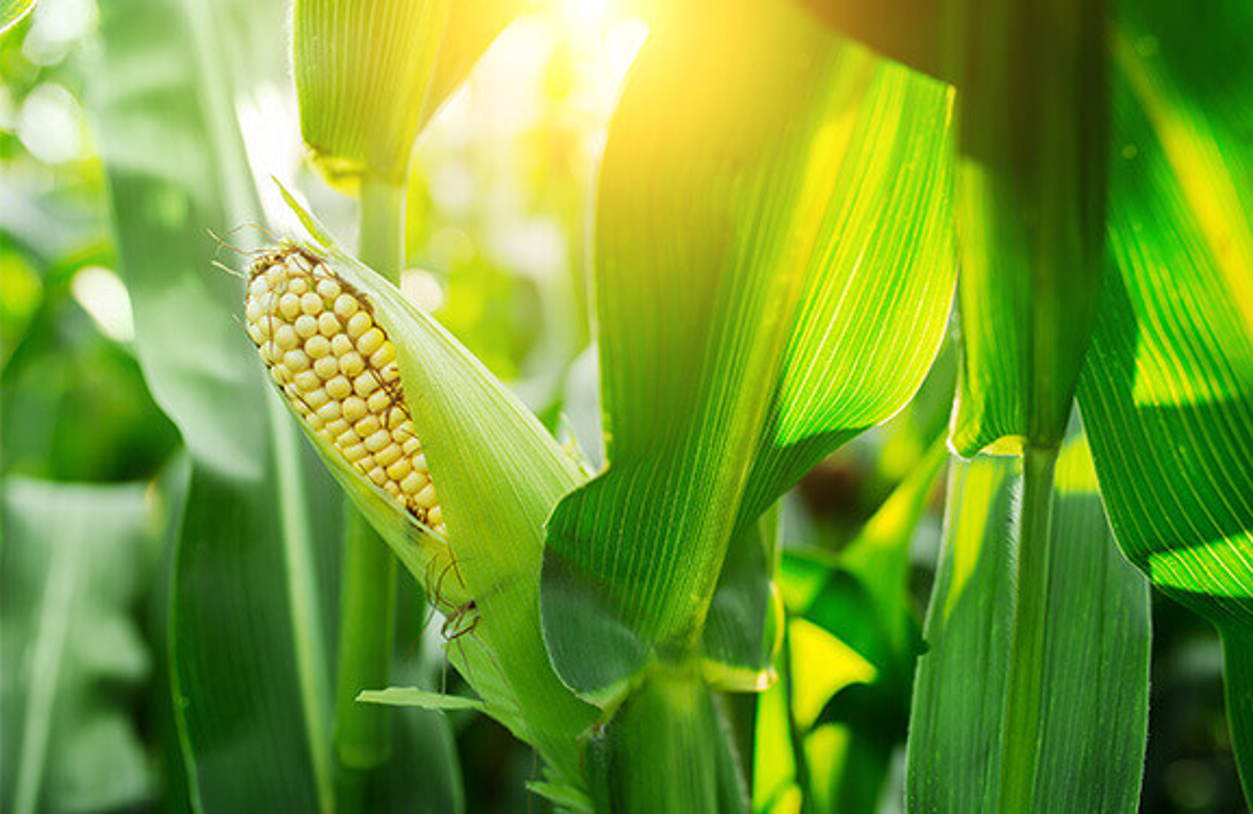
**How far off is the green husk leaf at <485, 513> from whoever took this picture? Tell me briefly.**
Somewhere near 401 millimeters.

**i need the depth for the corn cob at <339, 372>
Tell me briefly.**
Close to 414 millimeters.

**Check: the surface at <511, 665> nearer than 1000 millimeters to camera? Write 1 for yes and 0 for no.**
1

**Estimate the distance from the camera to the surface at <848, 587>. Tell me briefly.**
532 millimeters.

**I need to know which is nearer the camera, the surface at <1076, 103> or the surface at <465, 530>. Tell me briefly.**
The surface at <1076, 103>, I think.

